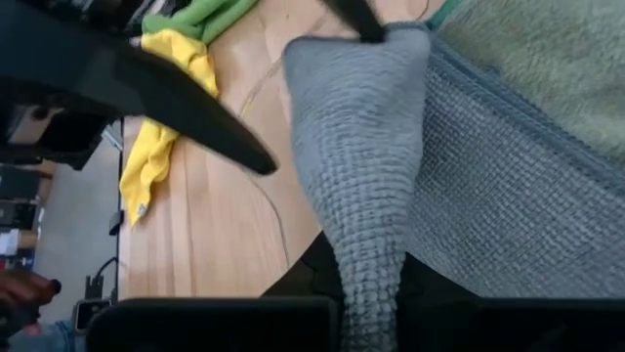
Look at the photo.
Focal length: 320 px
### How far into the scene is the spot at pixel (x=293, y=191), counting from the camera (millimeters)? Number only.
287

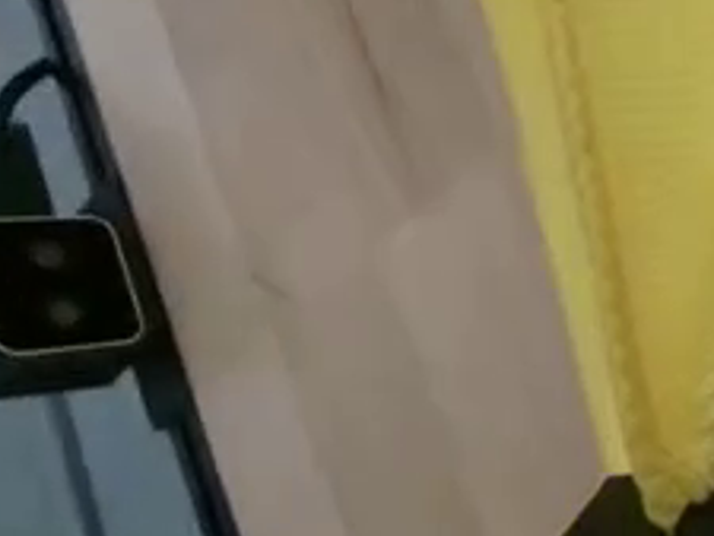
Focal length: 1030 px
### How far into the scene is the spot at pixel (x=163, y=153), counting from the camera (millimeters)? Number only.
325

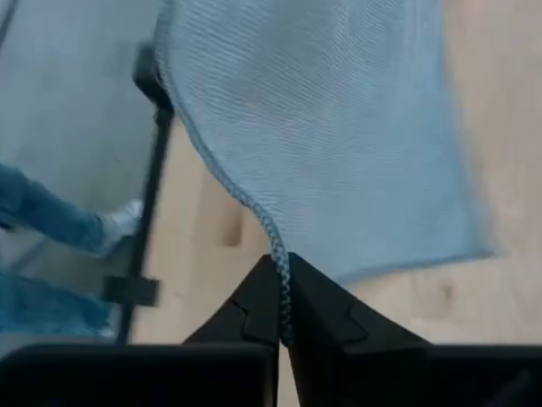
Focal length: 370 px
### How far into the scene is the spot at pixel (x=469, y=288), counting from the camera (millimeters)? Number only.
280

